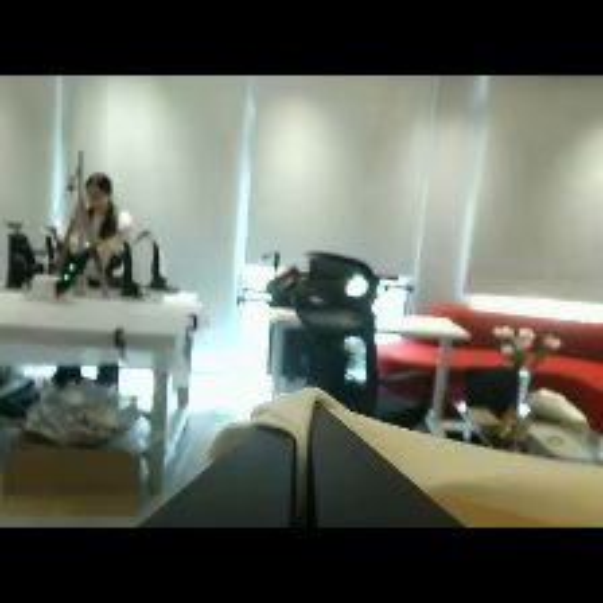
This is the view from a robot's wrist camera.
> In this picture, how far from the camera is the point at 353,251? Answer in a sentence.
It's roughly 3.80 metres from the lens.
